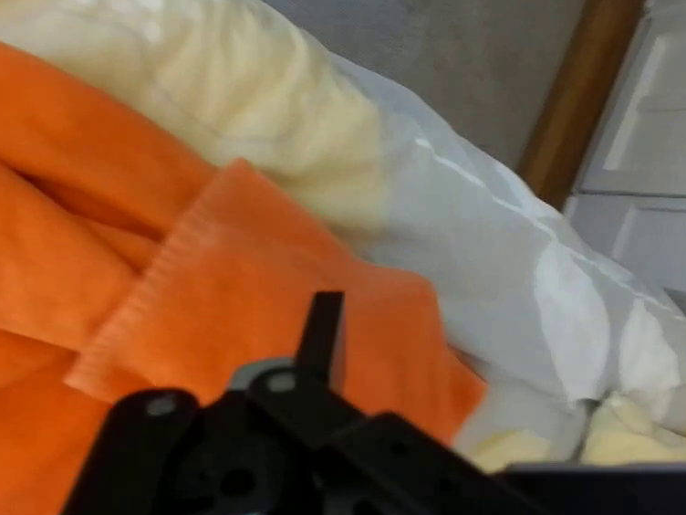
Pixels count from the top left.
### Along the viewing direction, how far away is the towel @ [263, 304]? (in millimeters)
About 409 millimeters.

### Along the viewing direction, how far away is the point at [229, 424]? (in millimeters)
About 114 millimeters.

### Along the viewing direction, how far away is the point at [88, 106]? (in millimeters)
About 387 millimeters.

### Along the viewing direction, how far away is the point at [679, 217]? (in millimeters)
About 1345 millimeters.

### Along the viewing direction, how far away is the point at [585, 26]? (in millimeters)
About 1530 millimeters.

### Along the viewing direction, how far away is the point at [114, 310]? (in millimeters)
About 382 millimeters.

